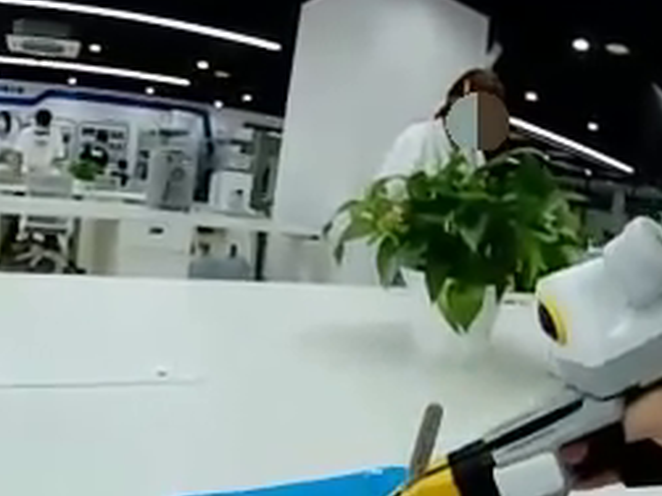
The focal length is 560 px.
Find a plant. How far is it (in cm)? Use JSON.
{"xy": [491, 225], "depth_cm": 73.4}
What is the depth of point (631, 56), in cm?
341.4
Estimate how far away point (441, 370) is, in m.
0.774
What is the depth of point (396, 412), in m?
0.598
